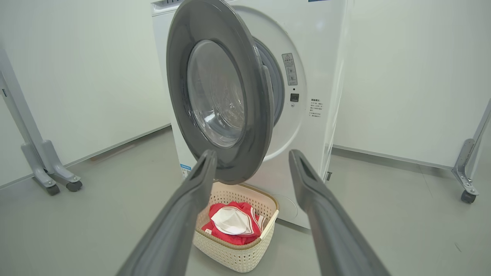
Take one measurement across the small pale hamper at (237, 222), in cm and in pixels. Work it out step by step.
Actual size: about 24.3 cm
Edge pixels: (218, 261), (254, 188)
Apparent size = sqrt((254 - 218)^2 + (261 - 188)^2) = 81 px
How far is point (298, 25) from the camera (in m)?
0.401
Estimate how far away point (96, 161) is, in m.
1.117
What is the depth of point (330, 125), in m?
0.502
